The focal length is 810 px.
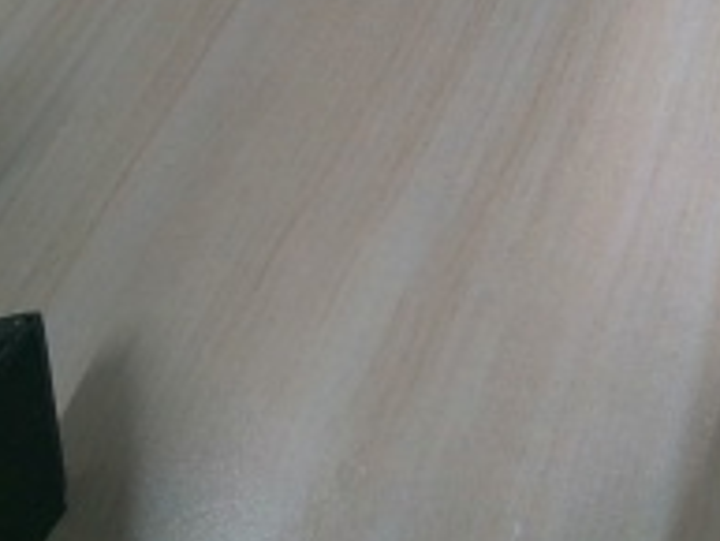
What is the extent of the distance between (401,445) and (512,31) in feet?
0.235

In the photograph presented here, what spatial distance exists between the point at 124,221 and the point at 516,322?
56mm

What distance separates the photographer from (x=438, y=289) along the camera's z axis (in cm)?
11.0

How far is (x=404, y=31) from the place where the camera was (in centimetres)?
13.2

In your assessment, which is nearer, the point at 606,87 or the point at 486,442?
the point at 486,442

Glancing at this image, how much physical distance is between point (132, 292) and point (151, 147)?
0.079 feet

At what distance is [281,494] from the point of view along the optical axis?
0.097 metres

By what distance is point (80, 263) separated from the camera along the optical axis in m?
0.112

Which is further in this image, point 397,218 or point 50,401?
point 397,218

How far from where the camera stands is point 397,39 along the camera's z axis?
13.2 centimetres

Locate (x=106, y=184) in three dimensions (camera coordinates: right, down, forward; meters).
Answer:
(-0.037, -0.012, 0.118)

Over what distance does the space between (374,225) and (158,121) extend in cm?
3.7

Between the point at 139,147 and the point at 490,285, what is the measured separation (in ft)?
0.182

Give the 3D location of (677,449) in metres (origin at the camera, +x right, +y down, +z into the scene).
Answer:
(0.040, 0.022, 0.100)

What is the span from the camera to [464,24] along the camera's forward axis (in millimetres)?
133

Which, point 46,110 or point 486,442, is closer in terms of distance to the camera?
point 486,442

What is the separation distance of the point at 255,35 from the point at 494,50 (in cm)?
3.8

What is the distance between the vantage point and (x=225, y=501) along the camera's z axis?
0.317 feet

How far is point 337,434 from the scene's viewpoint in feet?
0.330

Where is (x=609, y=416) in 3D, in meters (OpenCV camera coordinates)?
(0.032, 0.018, 0.102)

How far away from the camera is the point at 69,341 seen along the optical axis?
0.349ft
